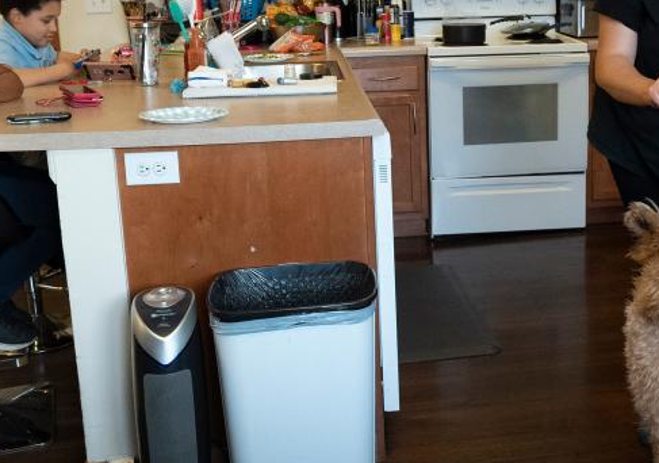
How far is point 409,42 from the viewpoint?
438cm

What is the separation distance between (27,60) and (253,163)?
1.53 metres

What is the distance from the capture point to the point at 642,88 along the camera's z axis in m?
1.83

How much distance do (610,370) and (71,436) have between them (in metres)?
1.55

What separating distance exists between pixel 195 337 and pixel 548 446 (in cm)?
97

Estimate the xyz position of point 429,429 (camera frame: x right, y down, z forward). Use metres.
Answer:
(0.27, 0.52, 2.48)

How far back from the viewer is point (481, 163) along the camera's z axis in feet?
13.7

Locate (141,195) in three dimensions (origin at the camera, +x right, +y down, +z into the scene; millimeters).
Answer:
(-410, -80, 2080)

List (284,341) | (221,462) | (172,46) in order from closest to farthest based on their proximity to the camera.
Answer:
(284,341) < (221,462) < (172,46)

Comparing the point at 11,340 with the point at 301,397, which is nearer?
the point at 301,397

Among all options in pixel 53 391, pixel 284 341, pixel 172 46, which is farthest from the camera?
pixel 172 46

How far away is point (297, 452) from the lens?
1985 mm

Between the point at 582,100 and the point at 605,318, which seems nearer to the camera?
the point at 605,318

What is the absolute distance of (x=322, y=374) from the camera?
1919 mm

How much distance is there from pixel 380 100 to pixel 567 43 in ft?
2.92

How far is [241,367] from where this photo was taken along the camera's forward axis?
190 centimetres

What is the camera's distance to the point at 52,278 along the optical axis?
11.9 feet

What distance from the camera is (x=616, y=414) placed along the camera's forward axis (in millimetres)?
2495

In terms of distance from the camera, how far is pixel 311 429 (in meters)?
1.96

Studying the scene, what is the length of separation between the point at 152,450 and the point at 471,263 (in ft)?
7.14

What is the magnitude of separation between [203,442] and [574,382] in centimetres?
120

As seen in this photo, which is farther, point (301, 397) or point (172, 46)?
point (172, 46)

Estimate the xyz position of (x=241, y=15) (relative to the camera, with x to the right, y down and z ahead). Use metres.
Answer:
(-0.39, -0.96, 4.16)
